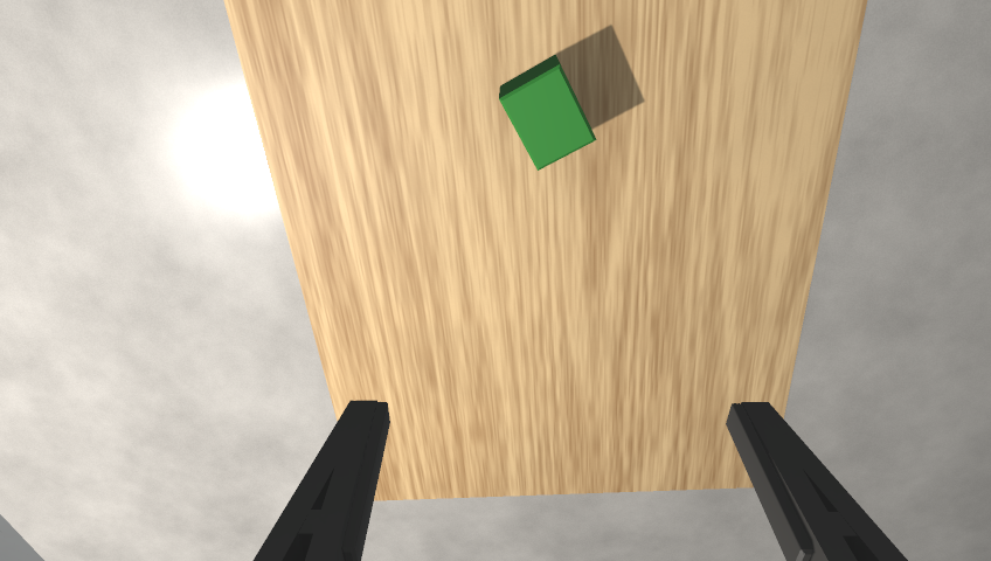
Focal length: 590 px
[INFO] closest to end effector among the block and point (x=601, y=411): The block.
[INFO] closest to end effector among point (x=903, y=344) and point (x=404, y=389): Point (x=404, y=389).
